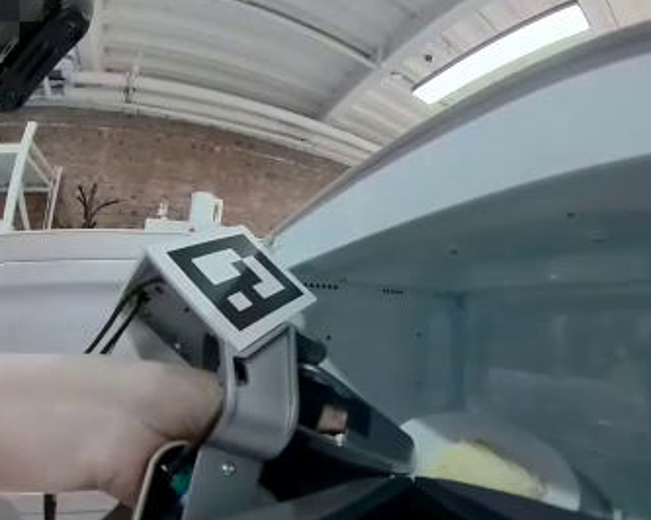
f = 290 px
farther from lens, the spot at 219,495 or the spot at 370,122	the spot at 370,122
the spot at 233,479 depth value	9.1 cm
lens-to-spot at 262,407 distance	9.9 cm
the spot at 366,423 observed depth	13.6 cm
